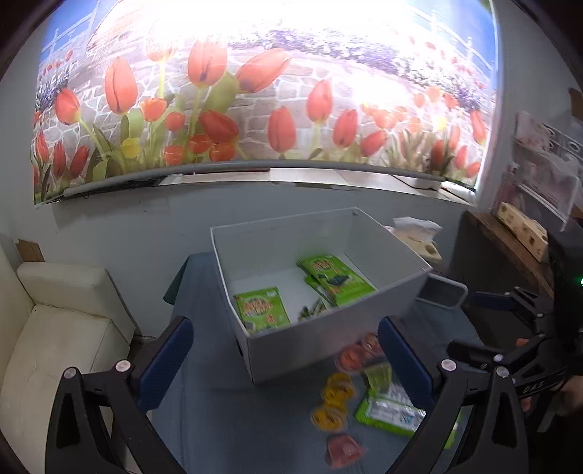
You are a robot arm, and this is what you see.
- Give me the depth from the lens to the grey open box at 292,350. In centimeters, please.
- Roughly 23.6 centimeters from the viewpoint.
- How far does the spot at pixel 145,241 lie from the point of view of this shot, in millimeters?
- It's roughly 544 millimeters from the lens.
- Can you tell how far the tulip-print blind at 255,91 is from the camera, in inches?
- That's 14.1 inches.
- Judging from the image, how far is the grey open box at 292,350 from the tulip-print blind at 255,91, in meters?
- I get 0.451 meters.
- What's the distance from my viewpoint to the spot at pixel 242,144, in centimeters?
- 42.2 centimeters from the camera.
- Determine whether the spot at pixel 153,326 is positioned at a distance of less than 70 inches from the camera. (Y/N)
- Y.
